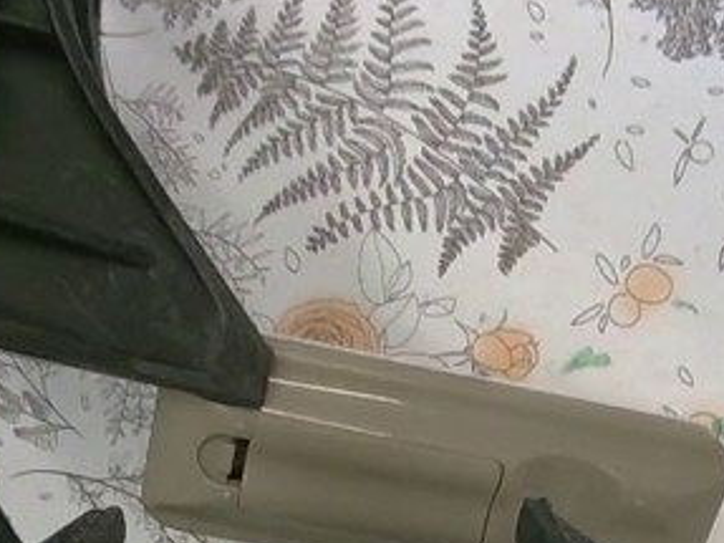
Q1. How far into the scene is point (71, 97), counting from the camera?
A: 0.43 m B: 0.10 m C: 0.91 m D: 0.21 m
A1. D

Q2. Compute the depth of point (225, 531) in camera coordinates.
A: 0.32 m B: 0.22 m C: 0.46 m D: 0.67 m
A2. B

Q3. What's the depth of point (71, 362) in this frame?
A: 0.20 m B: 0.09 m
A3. A

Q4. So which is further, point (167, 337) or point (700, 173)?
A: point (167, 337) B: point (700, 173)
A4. B

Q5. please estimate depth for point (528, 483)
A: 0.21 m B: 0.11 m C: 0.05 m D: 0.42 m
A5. A

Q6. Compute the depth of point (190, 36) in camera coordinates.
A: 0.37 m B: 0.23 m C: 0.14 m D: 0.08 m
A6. A

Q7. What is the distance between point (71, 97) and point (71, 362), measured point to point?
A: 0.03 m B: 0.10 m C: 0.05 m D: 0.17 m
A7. C

